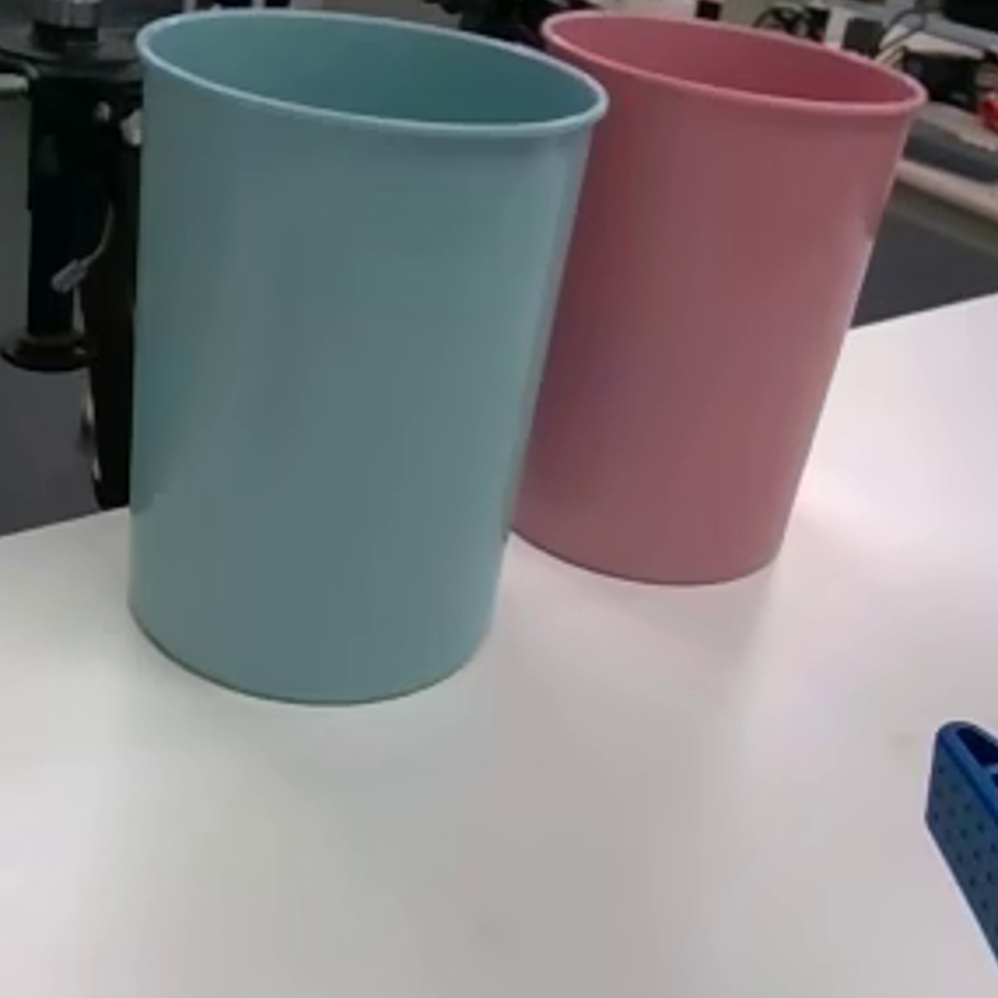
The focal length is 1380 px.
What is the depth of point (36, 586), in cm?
54.9
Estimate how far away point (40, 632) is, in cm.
52.4
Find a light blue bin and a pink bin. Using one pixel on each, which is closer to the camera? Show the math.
Light blue bin: at (344, 292), depth ≈ 43.2 cm
Pink bin: at (723, 229), depth ≈ 53.9 cm
Comparison: 43.2 < 53.9
Closer to the camera: light blue bin
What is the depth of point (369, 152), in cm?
41.0
